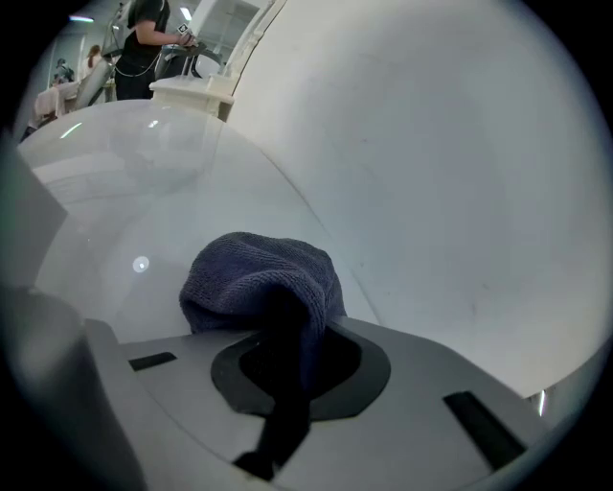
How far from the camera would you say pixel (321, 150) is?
Estimated at 194 mm.
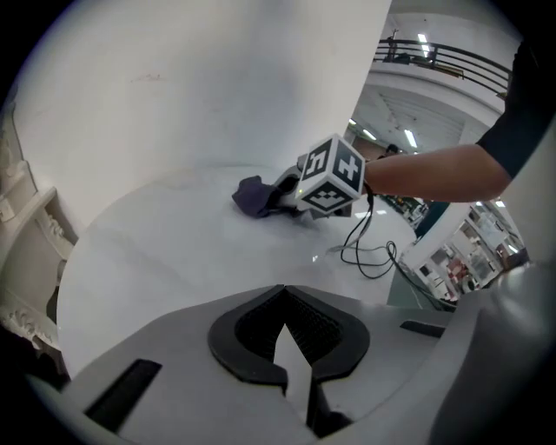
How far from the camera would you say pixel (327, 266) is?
Estimated at 226 mm.
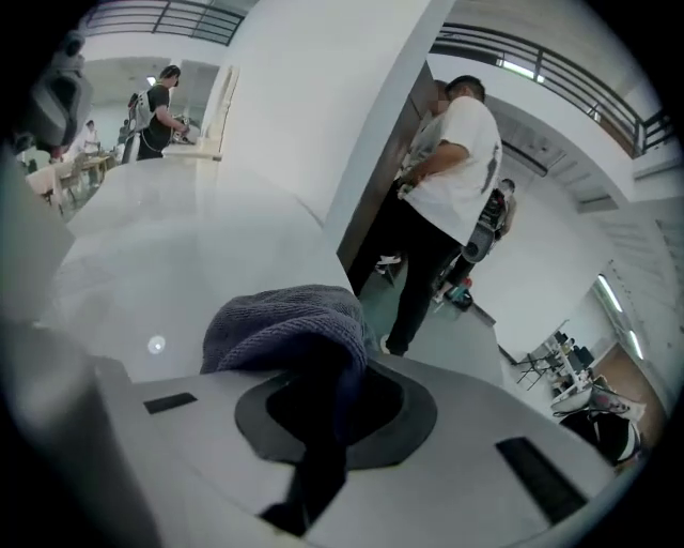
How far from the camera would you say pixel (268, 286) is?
Estimated at 163 mm.
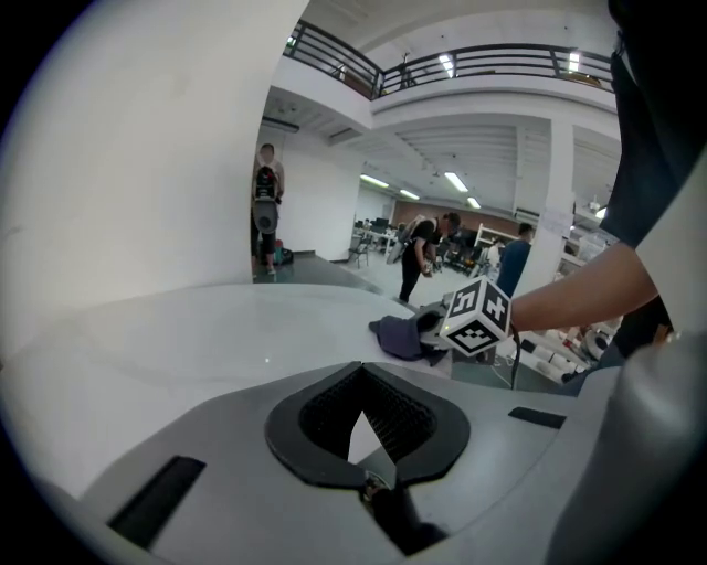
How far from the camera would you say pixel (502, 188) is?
Estimated at 2928 mm.
